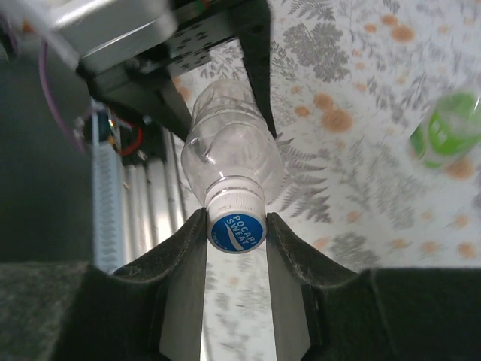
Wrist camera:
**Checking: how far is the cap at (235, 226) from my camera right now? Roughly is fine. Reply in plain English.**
I'd say 137 mm.

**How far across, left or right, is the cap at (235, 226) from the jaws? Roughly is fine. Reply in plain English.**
1 mm to the left to line up with the cap at (235, 226).

